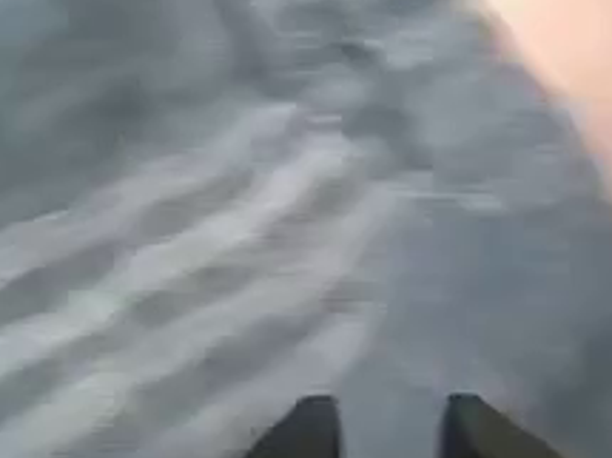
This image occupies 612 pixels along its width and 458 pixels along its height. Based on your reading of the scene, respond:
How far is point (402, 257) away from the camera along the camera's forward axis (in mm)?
174

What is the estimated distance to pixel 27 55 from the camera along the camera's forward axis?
0.685ft

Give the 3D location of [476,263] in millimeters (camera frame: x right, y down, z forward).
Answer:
(31, 6, 169)

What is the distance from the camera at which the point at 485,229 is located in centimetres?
17.2

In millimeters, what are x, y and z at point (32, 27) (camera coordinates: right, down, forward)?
(-62, -46, 212)

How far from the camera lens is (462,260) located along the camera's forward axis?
170mm

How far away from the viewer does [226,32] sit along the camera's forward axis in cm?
21.3

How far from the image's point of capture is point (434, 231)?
174mm

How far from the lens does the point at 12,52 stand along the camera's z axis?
0.209m

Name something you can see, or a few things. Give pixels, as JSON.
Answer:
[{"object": "cloth", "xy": [123, 254]}]

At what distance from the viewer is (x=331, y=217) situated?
0.180m
